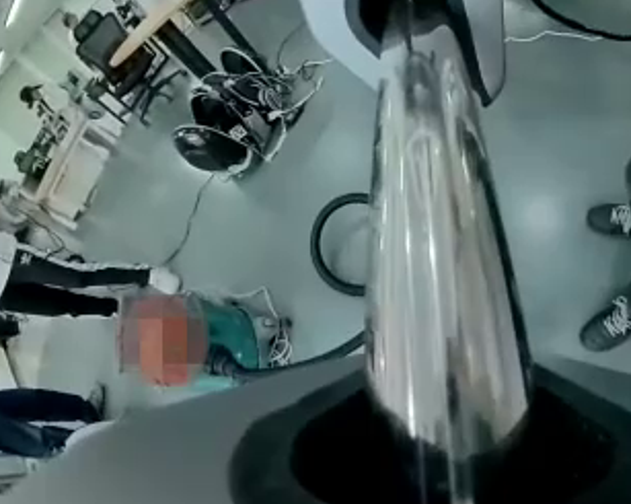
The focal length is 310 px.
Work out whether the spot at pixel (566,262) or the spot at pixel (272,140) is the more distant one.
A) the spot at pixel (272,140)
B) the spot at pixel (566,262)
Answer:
A
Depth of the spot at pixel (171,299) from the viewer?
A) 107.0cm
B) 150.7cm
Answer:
A
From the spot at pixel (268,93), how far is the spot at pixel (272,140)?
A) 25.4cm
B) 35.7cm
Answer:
A
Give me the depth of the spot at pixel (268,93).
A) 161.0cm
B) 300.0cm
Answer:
A
